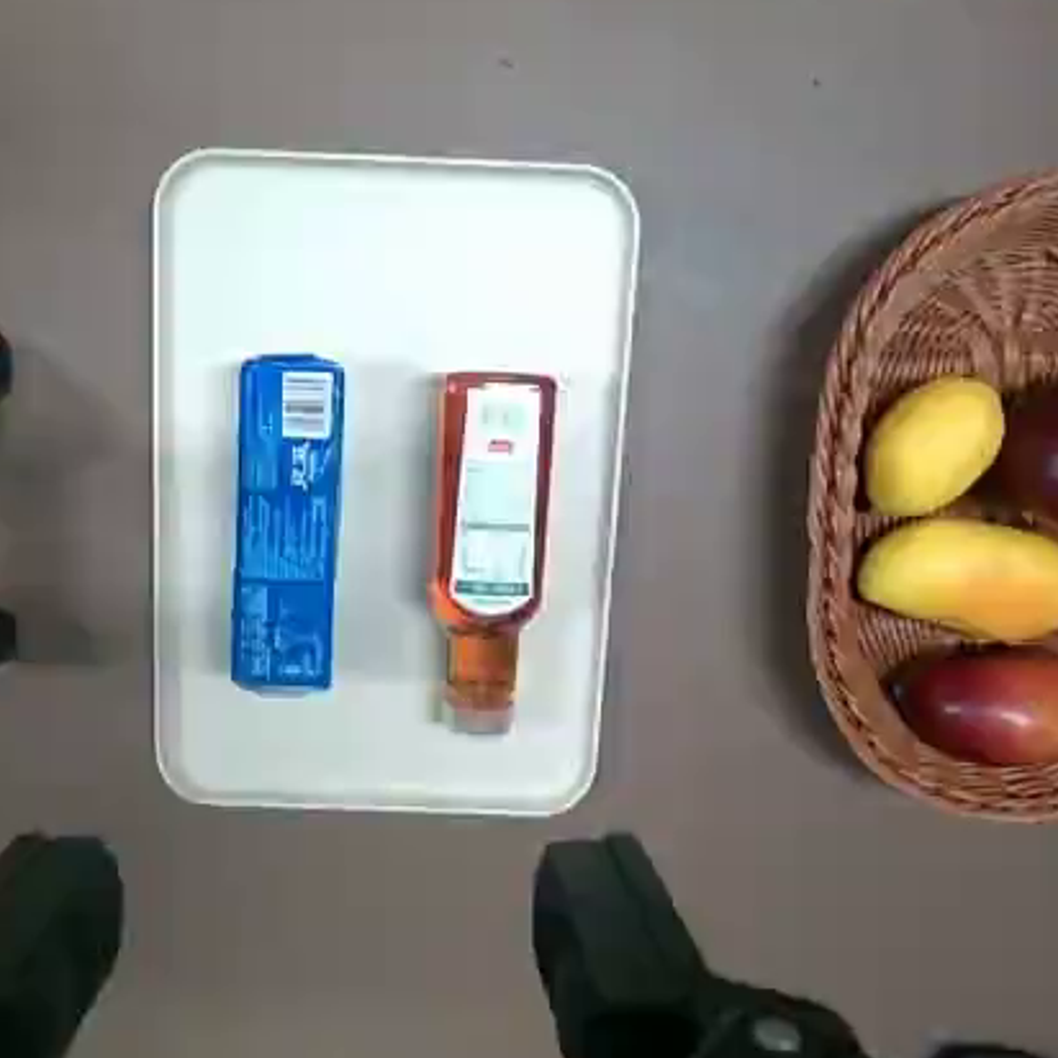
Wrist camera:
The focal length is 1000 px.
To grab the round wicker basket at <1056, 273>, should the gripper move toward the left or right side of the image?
right
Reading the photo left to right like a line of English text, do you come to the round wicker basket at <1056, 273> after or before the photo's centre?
after
